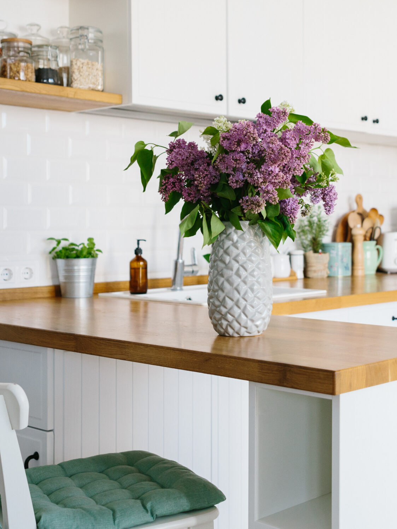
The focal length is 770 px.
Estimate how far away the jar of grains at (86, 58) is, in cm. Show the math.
Edge pixels: (86, 25), (87, 89)
Actual size ≈ 20.9 cm
Size in pixels = √((87 - 86)² + (89 - 25)²) = 64 px
Distance from the camera = focal length · actual size / size in pixels = 770 · 20.9 / 64 = 251.5 cm
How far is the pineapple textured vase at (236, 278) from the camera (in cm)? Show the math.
Edge pixels: (241, 220), (241, 336)
Actual size ≈ 24.9 cm
Size in pixels = 336 - 220 = 116 px
Distance from the camera = focal length · actual size / size in pixels = 770 · 24.9 / 116 = 165.3 cm
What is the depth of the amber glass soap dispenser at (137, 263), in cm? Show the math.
Edge pixels: (138, 239), (138, 294)
Actual size ≈ 19.7 cm
Size in pixels = 294 - 239 = 55 px
Distance from the camera = focal length · actual size / size in pixels = 770 · 19.7 / 55 = 275.8 cm
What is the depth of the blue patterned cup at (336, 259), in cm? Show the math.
Edge pixels: (336, 242), (336, 276)
Actual size ≈ 15.6 cm
Size in pixels = 276 - 242 = 34 px
Distance from the camera = focal length · actual size / size in pixels = 770 · 15.6 / 34 = 353.3 cm
